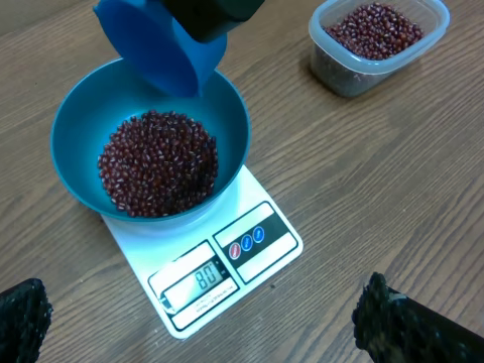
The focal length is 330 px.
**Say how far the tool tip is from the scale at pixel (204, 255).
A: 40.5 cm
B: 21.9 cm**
B

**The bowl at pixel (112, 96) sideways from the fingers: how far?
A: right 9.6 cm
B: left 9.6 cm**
B

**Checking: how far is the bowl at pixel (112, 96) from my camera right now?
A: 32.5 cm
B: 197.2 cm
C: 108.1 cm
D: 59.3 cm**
A

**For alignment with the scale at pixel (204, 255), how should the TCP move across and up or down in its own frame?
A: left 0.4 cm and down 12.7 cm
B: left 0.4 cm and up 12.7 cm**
A

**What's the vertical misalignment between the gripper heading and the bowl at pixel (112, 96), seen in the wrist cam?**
up 0.6 cm

